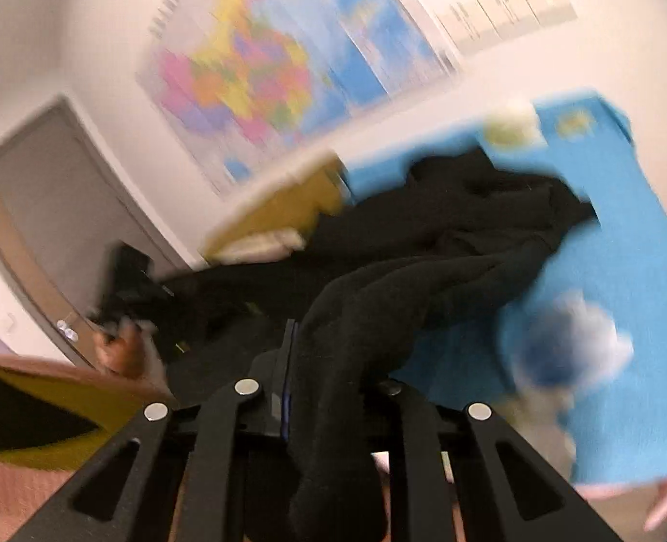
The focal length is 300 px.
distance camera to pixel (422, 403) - 7.4 centimetres
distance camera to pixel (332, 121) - 63.0 centimetres
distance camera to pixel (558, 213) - 24.8 centimetres
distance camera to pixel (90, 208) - 123.9 centimetres
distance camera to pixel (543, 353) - 18.2 centimetres
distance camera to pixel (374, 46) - 45.1 centimetres
